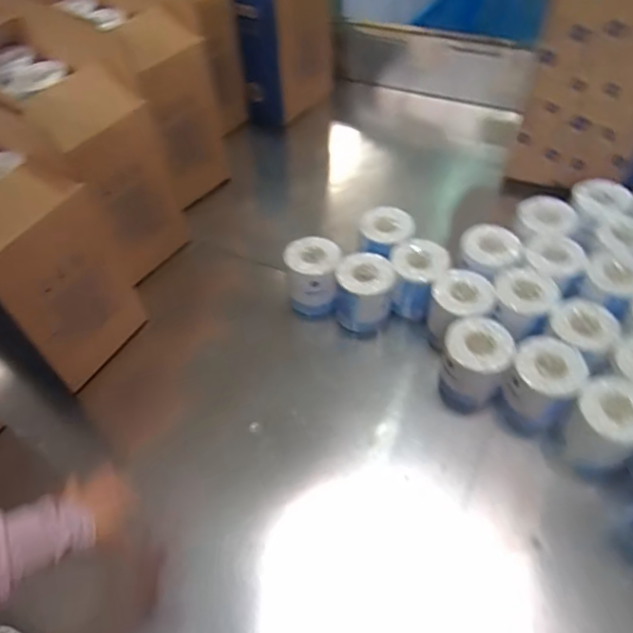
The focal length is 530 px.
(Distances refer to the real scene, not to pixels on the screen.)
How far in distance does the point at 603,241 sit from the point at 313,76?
0.996 metres

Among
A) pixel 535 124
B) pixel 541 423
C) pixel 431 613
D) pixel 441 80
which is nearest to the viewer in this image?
pixel 431 613

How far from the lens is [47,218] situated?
72.6 cm

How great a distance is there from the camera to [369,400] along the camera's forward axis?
93.6 cm

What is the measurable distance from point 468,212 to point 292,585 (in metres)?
0.954

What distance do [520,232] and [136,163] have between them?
706 mm

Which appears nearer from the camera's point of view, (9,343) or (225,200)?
(9,343)

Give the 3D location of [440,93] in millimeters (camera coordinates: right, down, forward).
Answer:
(358, -647, 1589)

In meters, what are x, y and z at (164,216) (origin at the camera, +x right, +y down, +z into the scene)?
(-0.313, -0.206, 1.080)

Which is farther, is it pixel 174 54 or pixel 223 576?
pixel 174 54

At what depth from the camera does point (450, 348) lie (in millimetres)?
829

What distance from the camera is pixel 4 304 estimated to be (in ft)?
2.427

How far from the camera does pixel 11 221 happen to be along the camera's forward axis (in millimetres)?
711

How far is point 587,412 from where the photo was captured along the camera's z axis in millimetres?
758

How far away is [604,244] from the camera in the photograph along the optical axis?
98.0cm

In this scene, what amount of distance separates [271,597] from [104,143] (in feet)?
2.502

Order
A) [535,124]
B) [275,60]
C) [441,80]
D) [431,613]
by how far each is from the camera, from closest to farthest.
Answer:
[431,613] → [535,124] → [275,60] → [441,80]

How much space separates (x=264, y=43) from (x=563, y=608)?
1297 millimetres

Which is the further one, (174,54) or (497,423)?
(174,54)

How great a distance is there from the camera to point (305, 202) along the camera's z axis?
1.260m

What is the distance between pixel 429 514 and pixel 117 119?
0.800 meters

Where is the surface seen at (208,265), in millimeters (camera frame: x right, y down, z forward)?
(-248, -116, 1204)

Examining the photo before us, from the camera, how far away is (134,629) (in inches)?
29.04
